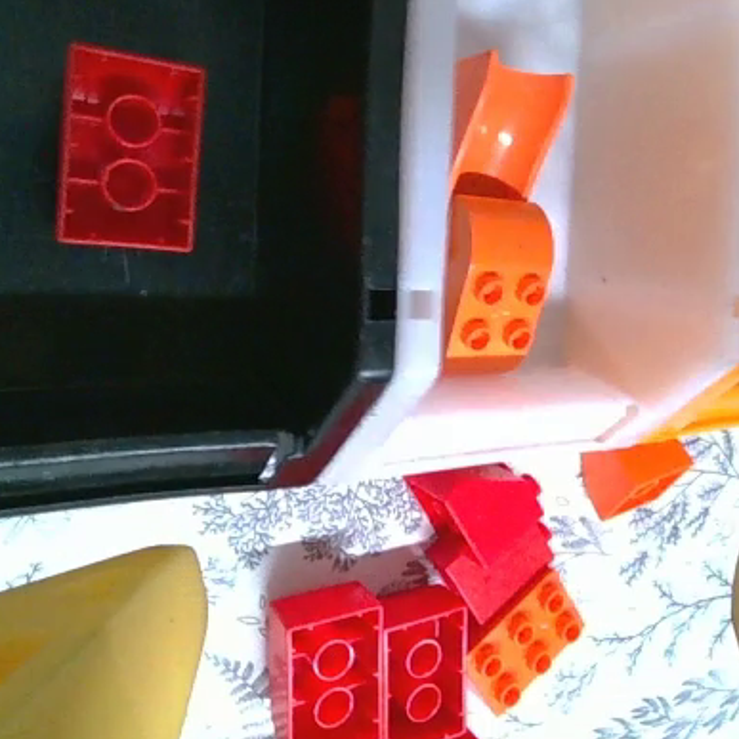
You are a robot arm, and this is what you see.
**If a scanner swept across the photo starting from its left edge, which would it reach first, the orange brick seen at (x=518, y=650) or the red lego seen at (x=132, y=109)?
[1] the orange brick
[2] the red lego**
[2]

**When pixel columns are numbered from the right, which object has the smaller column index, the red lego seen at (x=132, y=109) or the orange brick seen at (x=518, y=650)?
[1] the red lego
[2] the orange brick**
[2]

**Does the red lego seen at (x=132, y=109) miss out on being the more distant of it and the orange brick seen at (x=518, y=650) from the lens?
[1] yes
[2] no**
[1]

